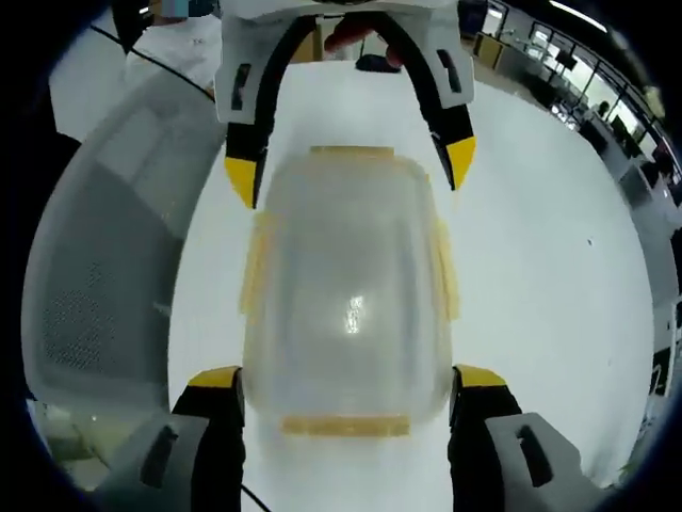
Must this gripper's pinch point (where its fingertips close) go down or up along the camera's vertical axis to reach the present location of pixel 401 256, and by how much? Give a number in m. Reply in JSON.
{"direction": "up", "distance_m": 0.061}

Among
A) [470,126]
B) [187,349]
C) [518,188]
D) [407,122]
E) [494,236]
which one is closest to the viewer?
[470,126]

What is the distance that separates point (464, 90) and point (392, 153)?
0.173m

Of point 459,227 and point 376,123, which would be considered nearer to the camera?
point 459,227

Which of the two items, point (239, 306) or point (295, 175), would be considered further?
point (295, 175)

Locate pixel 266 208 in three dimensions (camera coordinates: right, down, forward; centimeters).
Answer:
(-7.9, -5.6, 21.8)

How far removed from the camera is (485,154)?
254 mm

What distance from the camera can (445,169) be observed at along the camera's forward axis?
12.3 centimetres

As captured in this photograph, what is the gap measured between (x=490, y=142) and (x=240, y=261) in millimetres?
390

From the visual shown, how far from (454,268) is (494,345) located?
8.4 cm

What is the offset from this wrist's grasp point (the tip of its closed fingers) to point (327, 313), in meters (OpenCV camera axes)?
(-0.024, -0.016, 0.050)

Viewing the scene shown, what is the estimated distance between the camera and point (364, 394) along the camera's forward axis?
15.7cm

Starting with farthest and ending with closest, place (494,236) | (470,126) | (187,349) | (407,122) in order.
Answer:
1. (407,122)
2. (494,236)
3. (187,349)
4. (470,126)

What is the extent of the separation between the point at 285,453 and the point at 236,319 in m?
0.129

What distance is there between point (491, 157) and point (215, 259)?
379 millimetres

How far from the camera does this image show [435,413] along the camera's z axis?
5.80 inches

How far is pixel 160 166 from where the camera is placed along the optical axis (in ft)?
0.638

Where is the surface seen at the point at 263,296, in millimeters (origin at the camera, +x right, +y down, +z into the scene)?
(-68, 28, 183)

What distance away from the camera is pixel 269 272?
0.190 meters

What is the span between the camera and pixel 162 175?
0.200 metres

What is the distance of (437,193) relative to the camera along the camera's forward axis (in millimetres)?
223

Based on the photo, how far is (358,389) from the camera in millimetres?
158

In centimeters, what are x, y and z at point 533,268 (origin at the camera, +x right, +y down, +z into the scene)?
(21.5, 0.5, 19.0)

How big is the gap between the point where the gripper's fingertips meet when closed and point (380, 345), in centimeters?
4.5

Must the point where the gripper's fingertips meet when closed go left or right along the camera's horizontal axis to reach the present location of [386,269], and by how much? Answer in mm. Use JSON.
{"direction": "right", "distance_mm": 24}

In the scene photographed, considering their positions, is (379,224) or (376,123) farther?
(376,123)

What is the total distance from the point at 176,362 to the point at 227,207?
17.5 centimetres
